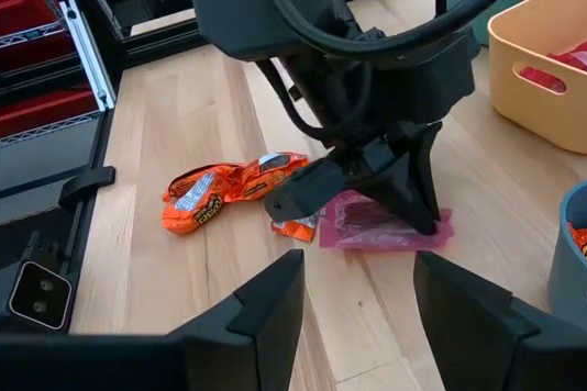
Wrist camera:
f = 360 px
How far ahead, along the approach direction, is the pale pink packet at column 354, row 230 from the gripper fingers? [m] 0.161
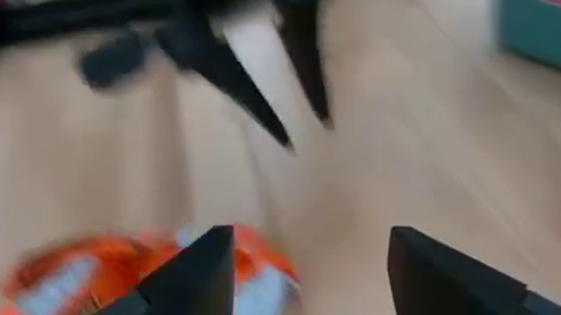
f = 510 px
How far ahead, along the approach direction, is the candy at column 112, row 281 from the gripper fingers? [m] 0.123
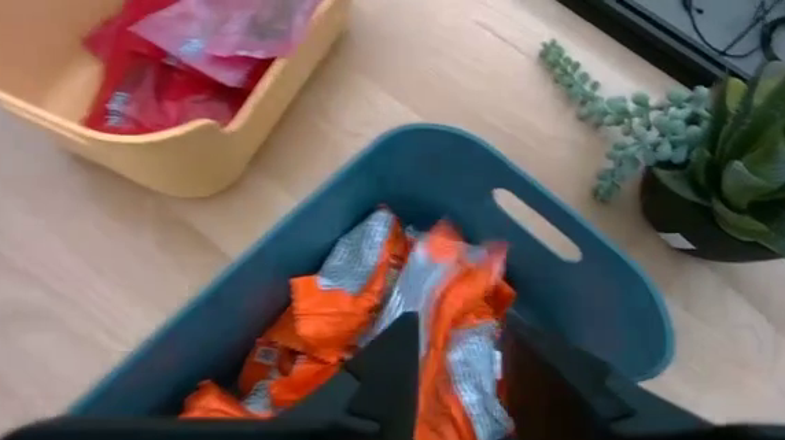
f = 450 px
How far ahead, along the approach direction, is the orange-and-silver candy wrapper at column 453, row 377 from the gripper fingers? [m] 0.061
